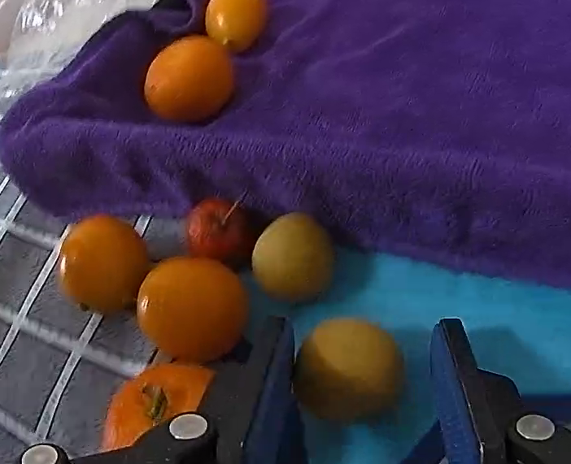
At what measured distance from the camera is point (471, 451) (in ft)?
0.230

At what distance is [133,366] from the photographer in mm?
156

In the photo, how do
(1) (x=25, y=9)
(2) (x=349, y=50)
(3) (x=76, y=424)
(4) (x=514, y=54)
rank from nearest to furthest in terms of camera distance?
(3) (x=76, y=424), (4) (x=514, y=54), (2) (x=349, y=50), (1) (x=25, y=9)

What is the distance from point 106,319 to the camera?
0.565 feet

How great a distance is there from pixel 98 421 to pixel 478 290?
4.93 inches

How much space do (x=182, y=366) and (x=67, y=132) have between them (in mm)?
113

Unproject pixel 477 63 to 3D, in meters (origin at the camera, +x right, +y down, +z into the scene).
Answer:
(0.075, -0.067, 0.180)

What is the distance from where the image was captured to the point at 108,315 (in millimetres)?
173

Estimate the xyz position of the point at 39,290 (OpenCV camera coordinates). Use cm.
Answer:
(-10.6, 2.6, 19.5)

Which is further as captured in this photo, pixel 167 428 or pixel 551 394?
pixel 551 394

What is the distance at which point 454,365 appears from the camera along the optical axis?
0.092 meters

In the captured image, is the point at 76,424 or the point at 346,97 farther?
the point at 346,97

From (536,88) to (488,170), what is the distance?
0.078 meters

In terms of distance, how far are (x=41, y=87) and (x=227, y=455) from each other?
0.204 meters

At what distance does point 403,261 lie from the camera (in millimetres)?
146

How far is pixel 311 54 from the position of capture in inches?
8.52

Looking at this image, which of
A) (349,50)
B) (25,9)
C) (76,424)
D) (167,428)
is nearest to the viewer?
(167,428)

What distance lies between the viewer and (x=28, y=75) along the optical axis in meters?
0.318

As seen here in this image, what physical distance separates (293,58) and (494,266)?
0.137 m

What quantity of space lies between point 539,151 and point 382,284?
68 millimetres

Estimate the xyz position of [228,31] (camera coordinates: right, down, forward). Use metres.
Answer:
(-0.030, -0.095, 0.225)

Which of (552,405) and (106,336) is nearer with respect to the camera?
(552,405)

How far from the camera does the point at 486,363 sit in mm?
120
